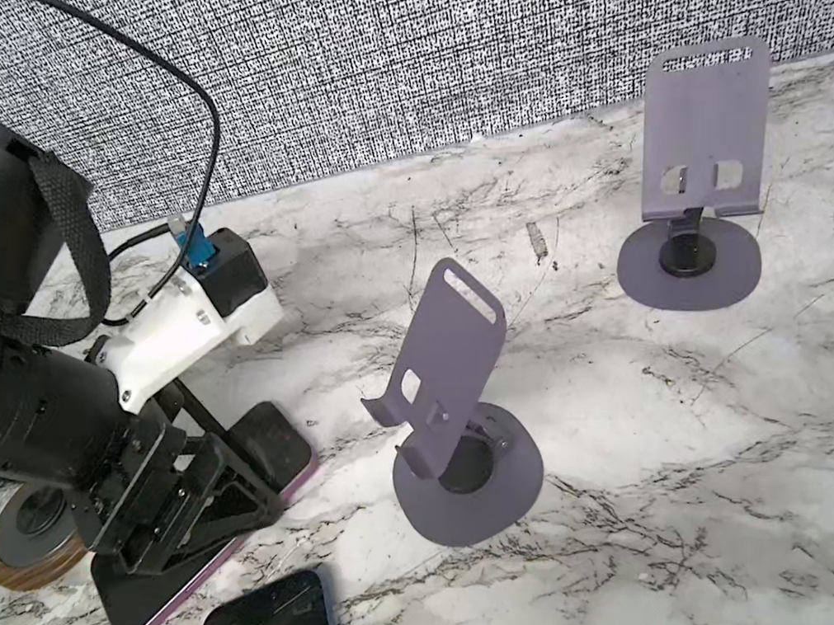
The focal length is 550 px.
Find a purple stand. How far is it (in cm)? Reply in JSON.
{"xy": [492, 469], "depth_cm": 31.8}
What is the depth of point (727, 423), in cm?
29.6
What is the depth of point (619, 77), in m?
0.492
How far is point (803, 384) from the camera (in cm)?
29.6
